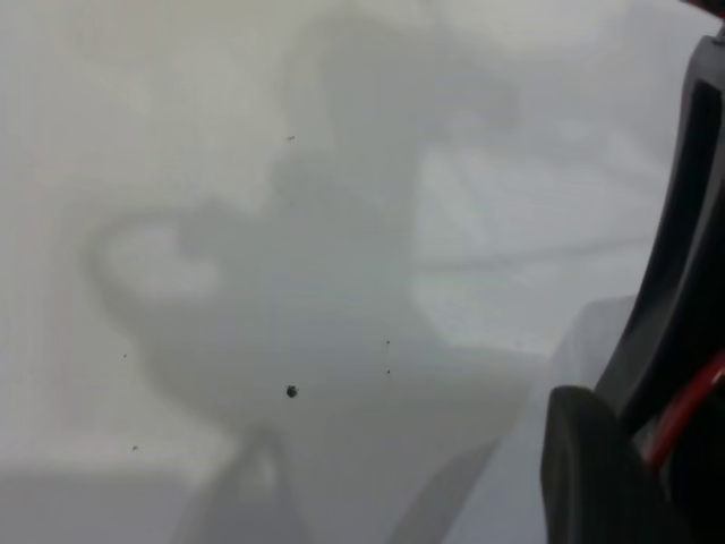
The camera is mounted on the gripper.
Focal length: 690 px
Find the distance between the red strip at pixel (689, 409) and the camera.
The red strip at pixel (689, 409) is at a depth of 5 inches.
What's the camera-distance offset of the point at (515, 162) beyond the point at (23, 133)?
The front-to-back separation from the point at (23, 133) back to the point at (515, 162) is 4 inches.
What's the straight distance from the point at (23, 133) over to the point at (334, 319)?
Between the point at (23, 133) and the point at (334, 319), the distance is 5 inches.
